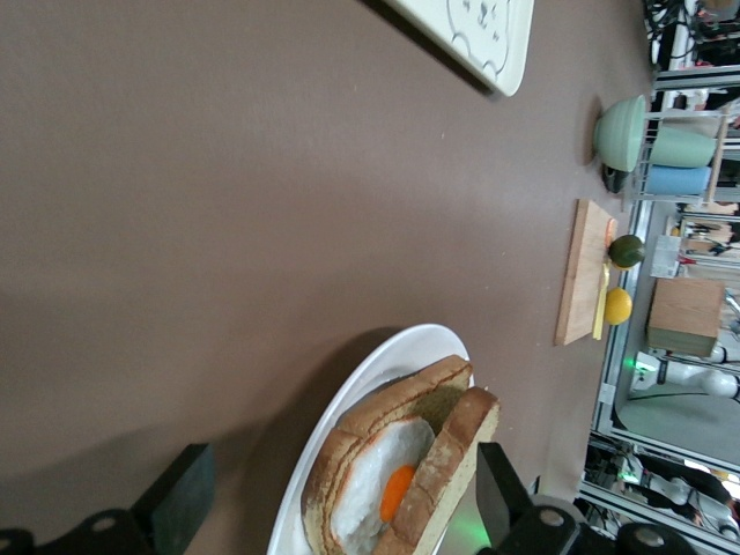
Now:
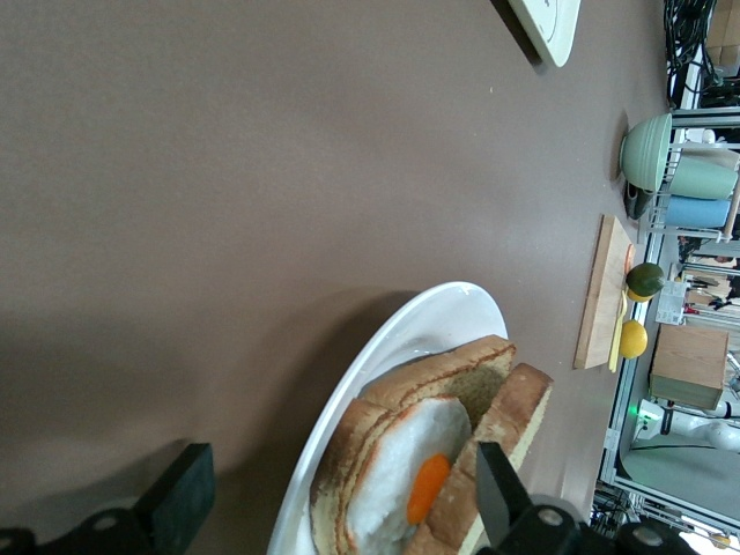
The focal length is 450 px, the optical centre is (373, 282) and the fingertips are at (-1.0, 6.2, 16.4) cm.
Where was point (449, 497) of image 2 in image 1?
[407, 506]
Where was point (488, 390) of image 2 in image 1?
[449, 403]
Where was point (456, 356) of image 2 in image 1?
[418, 380]
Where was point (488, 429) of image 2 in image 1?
[437, 451]
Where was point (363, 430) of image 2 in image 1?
[338, 458]
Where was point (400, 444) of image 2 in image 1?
[370, 464]
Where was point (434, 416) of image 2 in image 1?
[399, 436]
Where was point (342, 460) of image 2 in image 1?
[323, 482]
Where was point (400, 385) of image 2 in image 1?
[369, 415]
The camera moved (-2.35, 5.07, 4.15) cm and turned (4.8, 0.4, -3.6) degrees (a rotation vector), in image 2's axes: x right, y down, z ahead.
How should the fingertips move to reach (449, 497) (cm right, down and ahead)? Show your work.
In image 1: (407, 506)
Lens distortion: small
With the camera's turn undone = (407, 506) rotated by (-4.8, -0.4, 3.6) degrees = (389, 557)
Disparity in x = 389 - 449 = -60 px
Pixels from centre = 389 - 373 = 16 px
Depth = (focal length * move right - pixels from centre * move ahead) / disparity = (450 * (-2.35) - 16 * 4.15) / (-60) = (-1057.5 - 66.4) / (-60) = -1123.9 / (-60) = 18.7 cm
Right of the camera = (x - centre x) * depth / focal length = (449 - 373) * 18.7 / 450 = 3.2 cm
Down from the camera = (y - centre y) * depth / focal length = (497 - 282) * 18.7 / 450 = 8.9 cm
Offset = (right, down, depth) - fingertips = (3.2, 8.9, 18.7) - (-1.0, 6.2, 16.4) = (4.2, 2.7, 2.3) cm
Between the fingers? no
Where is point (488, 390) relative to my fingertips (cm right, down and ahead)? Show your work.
In image 1: (449, 403)
Lens distortion: small
With the camera's turn undone = (449, 403) rotated by (-4.8, -0.4, 3.6) degrees = (439, 449)
Disparity in y = 449 - 390 = 59 px
Pixels from centre = 449 - 282 = 167 px
Depth = (focal length * move down - pixels from centre * move ahead) / disparity = (450 * 5.07 - 167 * 4.15) / 59 = (2281.5 - 693.05) / 59 = 1588.45 / 59 = 26.9 cm
Right of the camera = (x - centre x) * depth / focal length = (488 - 373) * 26.9 / 450 = 6.9 cm
Down from the camera = (y - centre y) * depth / focal length = (390 - 282) * 26.9 / 450 = 6.5 cm
Offset = (right, down, depth) - fingertips = (6.9, 6.5, 26.9) - (-1.0, 6.2, 16.4) = (7.9, 0.3, 10.5) cm
Between the fingers? no
